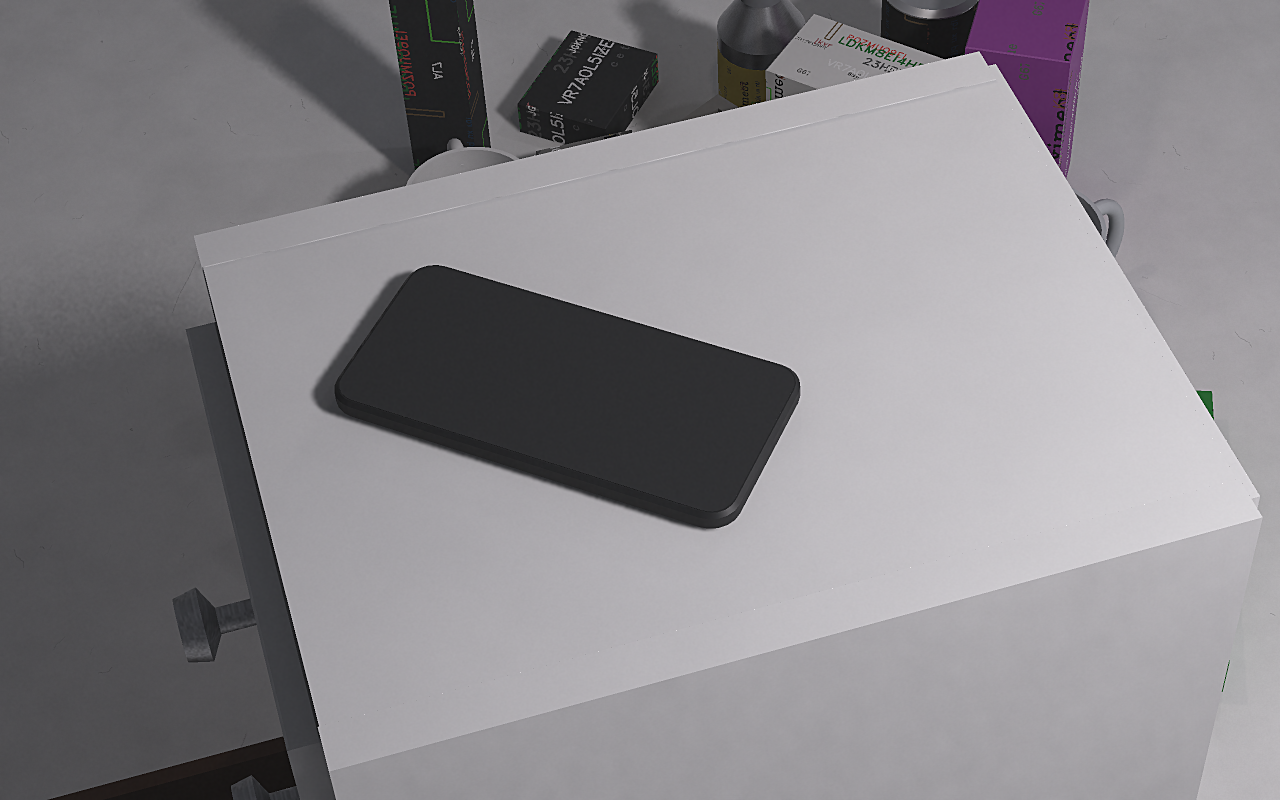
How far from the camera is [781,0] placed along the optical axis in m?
1.629

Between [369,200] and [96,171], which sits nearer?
[369,200]

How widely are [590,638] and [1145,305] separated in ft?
2.889

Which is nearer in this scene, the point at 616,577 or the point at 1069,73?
the point at 616,577

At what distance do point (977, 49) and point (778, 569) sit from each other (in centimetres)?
77.0

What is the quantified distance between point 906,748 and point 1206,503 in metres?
0.135

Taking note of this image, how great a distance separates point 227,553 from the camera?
4.881 ft

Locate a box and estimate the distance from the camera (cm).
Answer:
[588,90], 171.3 cm

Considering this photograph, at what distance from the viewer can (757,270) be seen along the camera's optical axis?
2.954 ft

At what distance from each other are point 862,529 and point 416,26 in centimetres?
85.3

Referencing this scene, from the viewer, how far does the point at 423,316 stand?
881mm

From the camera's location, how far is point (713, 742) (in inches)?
32.08

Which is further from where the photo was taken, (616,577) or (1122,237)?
(1122,237)

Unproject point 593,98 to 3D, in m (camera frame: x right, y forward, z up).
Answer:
(-0.033, 1.707, 0.211)

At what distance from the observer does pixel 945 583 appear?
31.53 inches

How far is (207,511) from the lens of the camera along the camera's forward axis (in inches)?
59.47

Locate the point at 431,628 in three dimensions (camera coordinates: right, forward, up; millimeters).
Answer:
(-68, 799, -75)

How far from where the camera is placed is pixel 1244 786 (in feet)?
4.421
